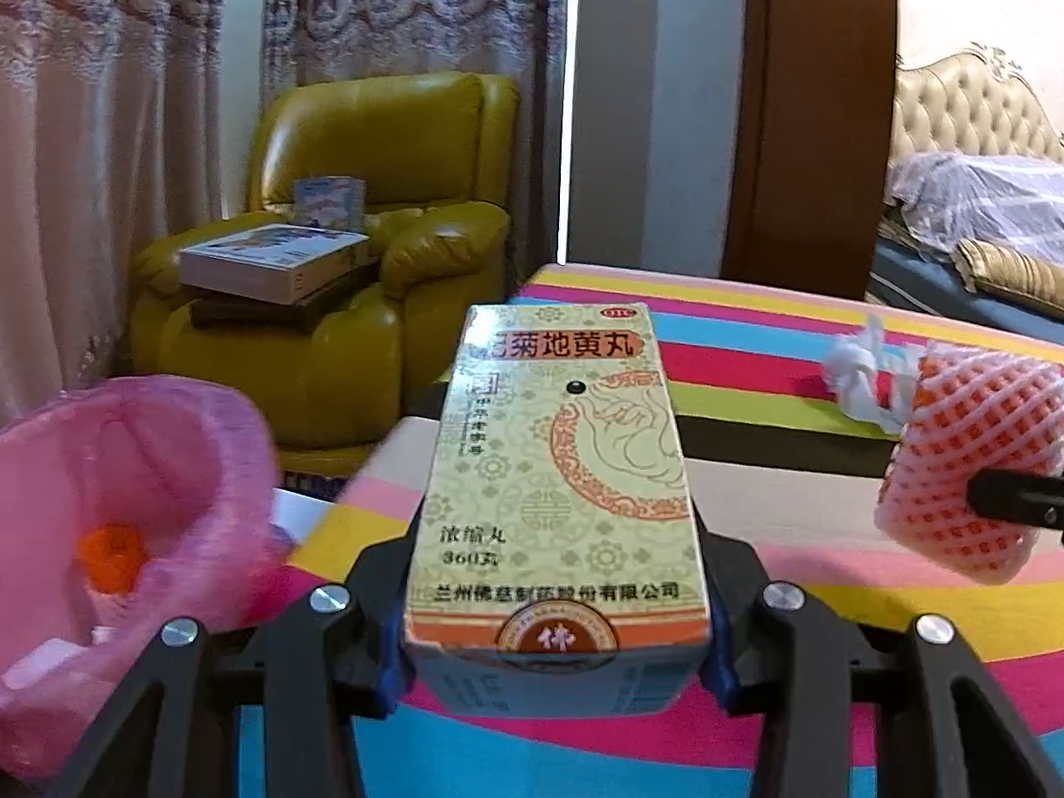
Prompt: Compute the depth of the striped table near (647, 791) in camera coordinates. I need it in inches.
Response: That's 5.0 inches.

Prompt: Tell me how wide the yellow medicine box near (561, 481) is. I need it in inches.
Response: I'd estimate 2.0 inches.

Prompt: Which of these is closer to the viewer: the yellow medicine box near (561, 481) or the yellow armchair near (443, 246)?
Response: I'd say the yellow medicine box.

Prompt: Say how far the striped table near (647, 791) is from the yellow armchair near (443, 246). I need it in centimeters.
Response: Estimated: 94.7 centimeters.

